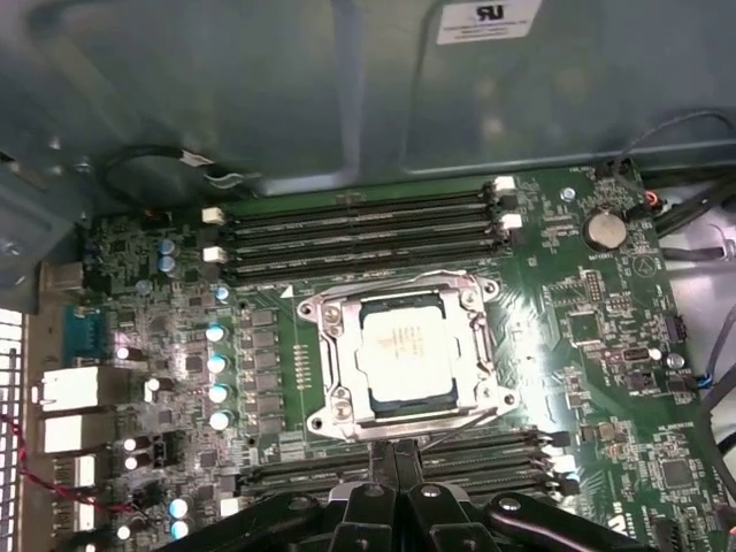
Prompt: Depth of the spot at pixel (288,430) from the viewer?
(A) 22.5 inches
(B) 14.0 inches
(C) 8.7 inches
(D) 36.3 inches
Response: (C)

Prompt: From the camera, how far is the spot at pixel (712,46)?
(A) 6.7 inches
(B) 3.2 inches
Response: (A)

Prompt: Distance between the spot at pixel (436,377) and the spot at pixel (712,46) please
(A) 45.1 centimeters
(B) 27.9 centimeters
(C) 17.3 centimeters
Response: (C)

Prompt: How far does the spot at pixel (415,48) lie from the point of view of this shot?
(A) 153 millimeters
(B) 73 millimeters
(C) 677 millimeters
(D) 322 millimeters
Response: (A)

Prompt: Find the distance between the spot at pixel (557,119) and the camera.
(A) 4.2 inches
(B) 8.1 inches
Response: (B)

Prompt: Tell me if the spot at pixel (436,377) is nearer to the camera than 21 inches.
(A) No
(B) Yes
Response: (B)

